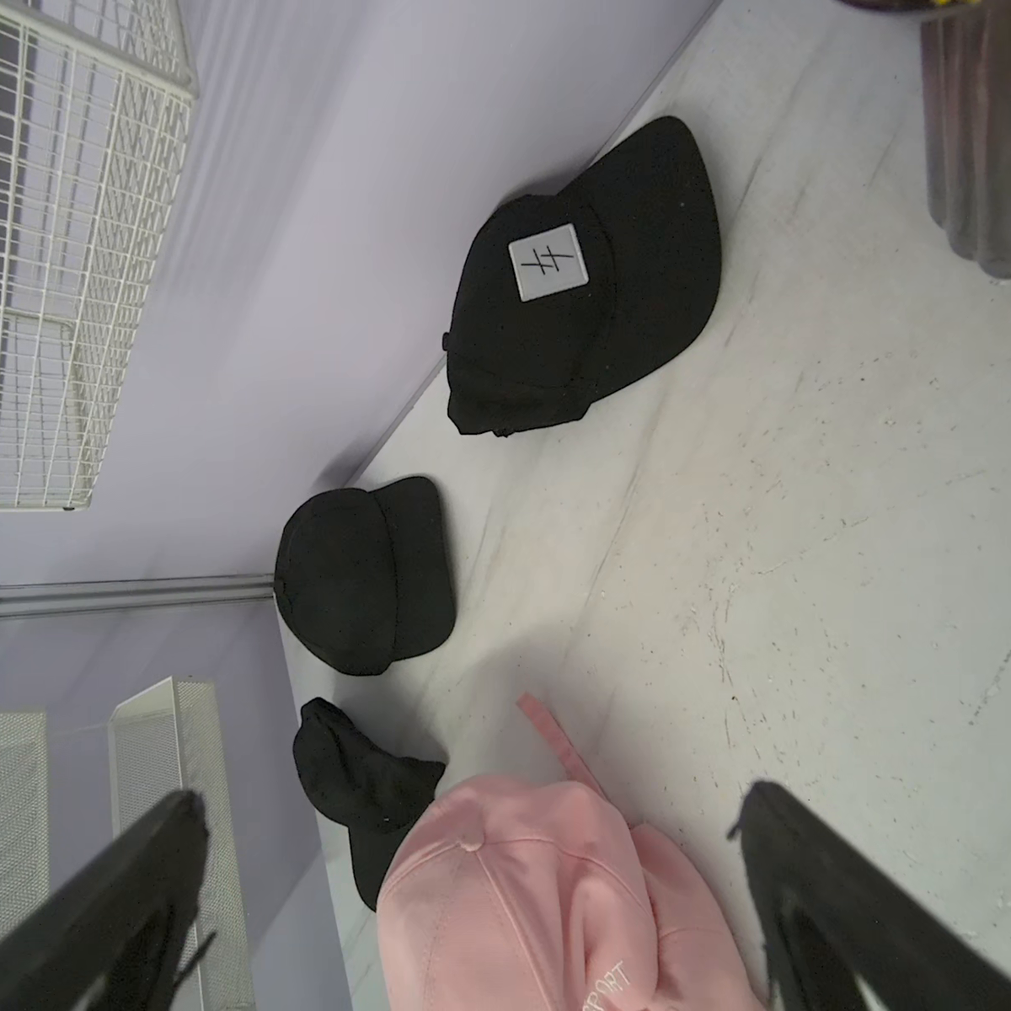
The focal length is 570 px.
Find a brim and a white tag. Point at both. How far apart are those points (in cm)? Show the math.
Brim: at (647, 187), depth ≈ 39.4 cm
White tag: at (546, 258), depth ≈ 42.0 cm
Gap across the image ≈ 7.6 cm
Depth gap = 42.0 − 39.4 = 2.6 cm
Straight-line distance = √(gap across the image² + depth gap²) = √(7.6² + 2.6²) = 8.0 cm
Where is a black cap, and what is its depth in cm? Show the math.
Position in the image: (585, 300)
Opposite edges: (447, 364), (715, 213)
Apparent span = √((715 − 447)² + (364 − 213)²) = 308 px
Real span ≈ 20.9 cm
Distance = focal length × real span ÷ apparent span = 570 × 20.9 ÷ 308 = 38.7 cm
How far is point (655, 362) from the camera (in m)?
0.409
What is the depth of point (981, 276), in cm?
28.0
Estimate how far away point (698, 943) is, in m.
0.329
